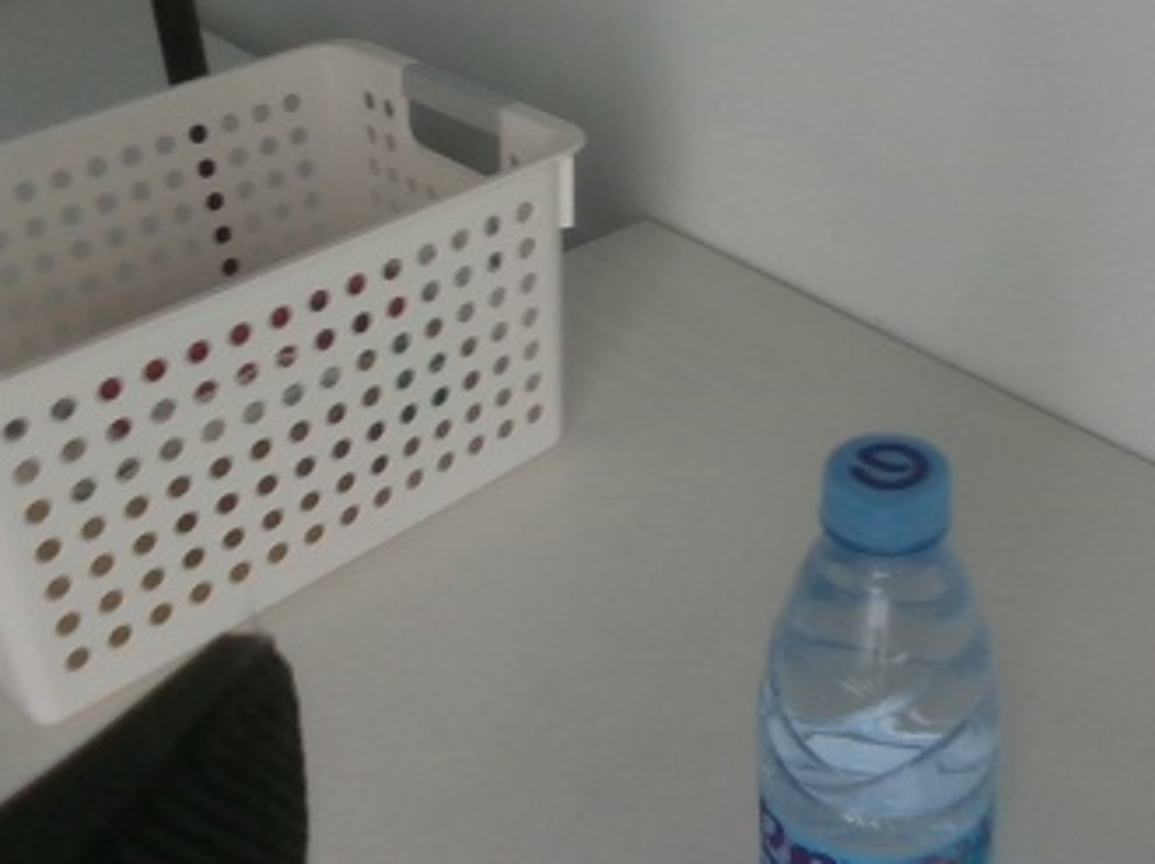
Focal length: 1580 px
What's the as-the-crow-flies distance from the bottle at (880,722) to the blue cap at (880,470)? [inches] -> Approximately 2.6 in.
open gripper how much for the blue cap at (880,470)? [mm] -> Approximately 29 mm.
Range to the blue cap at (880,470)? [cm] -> Approximately 36.8 cm.
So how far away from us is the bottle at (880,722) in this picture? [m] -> Approximately 0.385 m.
